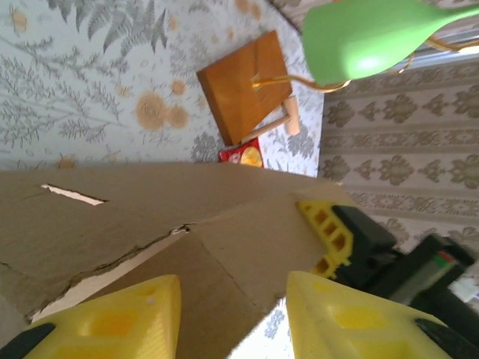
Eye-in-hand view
- the small red packet located at 247,154 depth estimate: 499 mm
- the small red packet located at 247,154 lateral offset from jaws: 27 mm right
